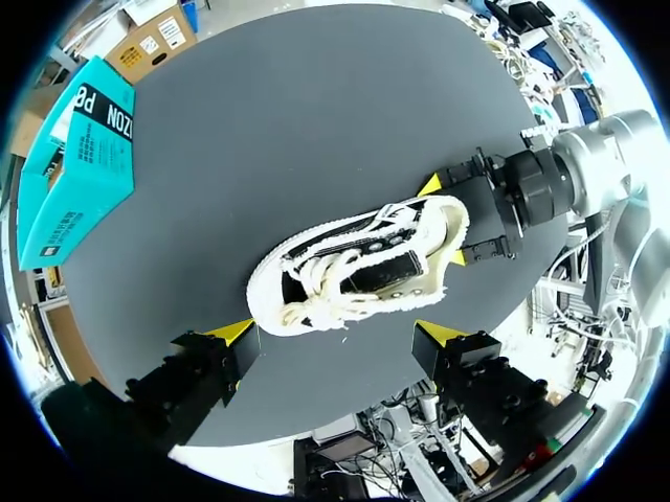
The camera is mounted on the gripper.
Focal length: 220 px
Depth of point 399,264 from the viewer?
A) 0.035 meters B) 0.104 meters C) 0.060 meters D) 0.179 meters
D)

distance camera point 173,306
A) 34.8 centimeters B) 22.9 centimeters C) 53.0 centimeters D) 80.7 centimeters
B)

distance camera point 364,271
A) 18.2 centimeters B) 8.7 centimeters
A)

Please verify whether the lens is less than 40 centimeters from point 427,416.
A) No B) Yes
A)

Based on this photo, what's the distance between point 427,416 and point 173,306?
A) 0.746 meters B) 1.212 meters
B)

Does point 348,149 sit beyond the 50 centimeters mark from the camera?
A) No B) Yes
A)

